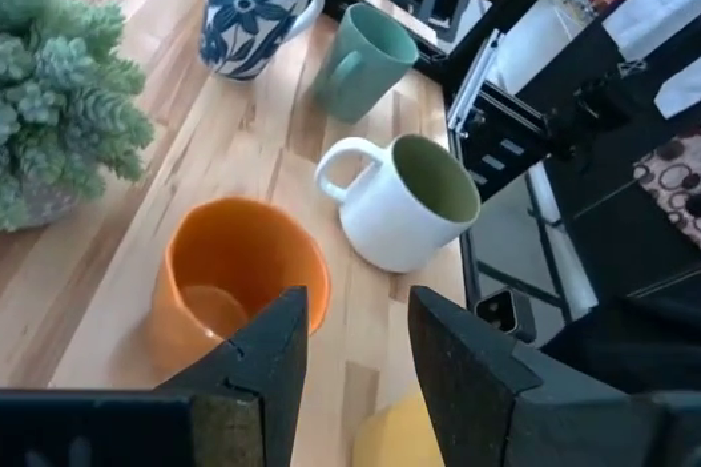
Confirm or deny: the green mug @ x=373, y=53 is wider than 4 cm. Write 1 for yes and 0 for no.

1

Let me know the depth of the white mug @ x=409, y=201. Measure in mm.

Around 336 mm.

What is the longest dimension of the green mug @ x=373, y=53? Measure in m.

Around 0.12 m.

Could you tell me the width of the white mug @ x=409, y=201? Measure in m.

Around 0.12 m.

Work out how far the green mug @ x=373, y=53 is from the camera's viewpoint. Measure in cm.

Around 43 cm.

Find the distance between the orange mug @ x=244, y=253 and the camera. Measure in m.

Around 0.27 m.

